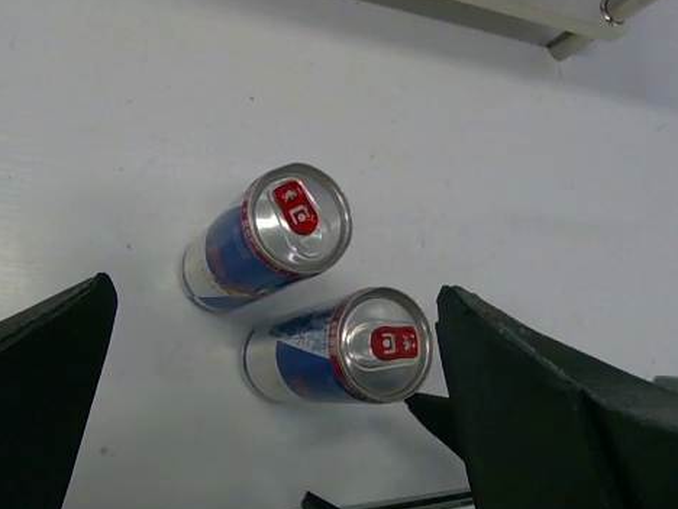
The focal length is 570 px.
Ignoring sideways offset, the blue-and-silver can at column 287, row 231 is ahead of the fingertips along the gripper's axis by 7.6cm.
